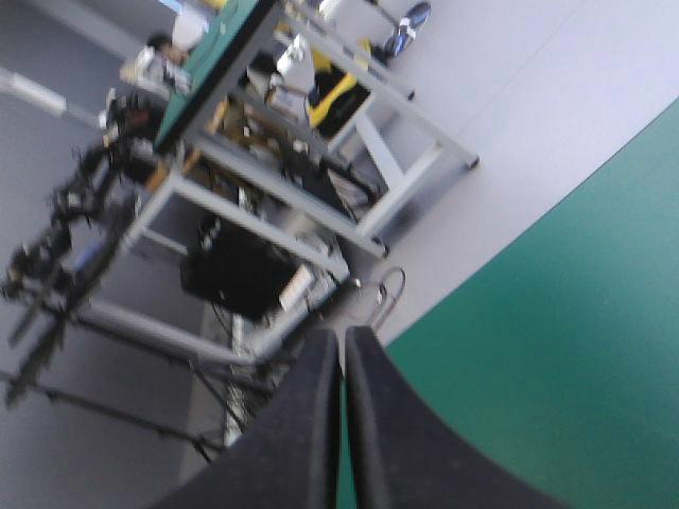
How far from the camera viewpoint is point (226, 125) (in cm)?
325.6

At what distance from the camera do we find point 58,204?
2232mm

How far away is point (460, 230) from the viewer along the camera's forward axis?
236.9cm

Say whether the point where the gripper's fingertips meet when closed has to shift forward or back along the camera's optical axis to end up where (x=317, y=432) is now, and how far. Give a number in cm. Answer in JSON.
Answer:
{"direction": "back", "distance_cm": 4.3}

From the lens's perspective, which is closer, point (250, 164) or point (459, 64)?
point (250, 164)

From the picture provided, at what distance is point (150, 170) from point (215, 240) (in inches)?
17.97

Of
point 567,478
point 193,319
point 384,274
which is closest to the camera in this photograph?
point 567,478

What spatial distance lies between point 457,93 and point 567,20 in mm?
695

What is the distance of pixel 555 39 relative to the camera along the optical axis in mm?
2666

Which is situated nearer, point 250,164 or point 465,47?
point 250,164

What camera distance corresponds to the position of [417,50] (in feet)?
12.910

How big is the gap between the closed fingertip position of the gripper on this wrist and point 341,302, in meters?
2.635

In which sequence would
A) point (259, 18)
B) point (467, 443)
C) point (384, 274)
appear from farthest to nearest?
point (384, 274) → point (259, 18) → point (467, 443)

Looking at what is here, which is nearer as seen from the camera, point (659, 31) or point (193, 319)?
point (659, 31)

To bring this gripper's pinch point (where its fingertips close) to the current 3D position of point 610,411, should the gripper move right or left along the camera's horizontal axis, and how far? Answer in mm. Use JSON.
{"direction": "right", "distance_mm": 229}

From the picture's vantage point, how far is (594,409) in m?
0.456

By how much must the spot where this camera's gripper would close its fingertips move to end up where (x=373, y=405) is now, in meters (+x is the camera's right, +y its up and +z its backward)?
(0.004, 0.004, 0.037)

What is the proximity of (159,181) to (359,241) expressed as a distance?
989mm

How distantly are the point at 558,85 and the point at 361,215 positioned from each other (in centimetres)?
119.6

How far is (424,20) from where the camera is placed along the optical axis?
4109 mm

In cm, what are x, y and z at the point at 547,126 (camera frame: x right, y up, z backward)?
(93.7, 45.0, -233.2)

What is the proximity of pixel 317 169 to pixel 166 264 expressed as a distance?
4.134 feet

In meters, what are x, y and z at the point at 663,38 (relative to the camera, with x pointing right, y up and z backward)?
(1.282, 0.743, -2.071)

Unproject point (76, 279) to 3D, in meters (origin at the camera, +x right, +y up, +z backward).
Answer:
(-1.057, -0.210, -2.163)

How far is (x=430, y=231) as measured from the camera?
2539mm

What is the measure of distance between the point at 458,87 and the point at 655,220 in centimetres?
284.5

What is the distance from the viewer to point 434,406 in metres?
0.603
